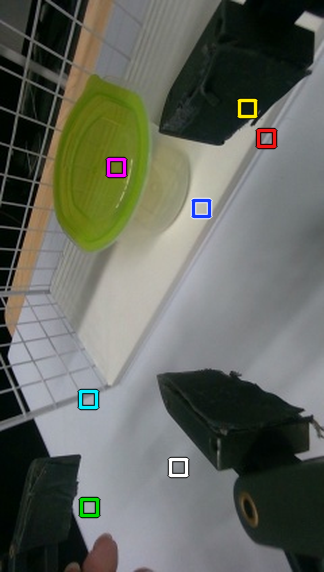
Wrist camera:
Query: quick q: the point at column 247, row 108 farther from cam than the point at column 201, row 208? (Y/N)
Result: N
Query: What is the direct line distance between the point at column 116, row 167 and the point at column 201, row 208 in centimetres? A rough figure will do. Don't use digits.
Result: seven centimetres
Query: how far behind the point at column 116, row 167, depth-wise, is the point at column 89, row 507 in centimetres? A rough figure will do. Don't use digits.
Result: seventeen centimetres
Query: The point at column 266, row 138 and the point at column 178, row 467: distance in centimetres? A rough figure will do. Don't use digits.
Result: twenty-seven centimetres
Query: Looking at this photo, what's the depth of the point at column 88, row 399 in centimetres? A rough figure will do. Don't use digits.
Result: thirty-five centimetres
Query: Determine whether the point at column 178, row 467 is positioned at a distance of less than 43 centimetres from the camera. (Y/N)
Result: Y
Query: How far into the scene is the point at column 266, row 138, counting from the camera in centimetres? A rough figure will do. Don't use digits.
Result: nineteen centimetres
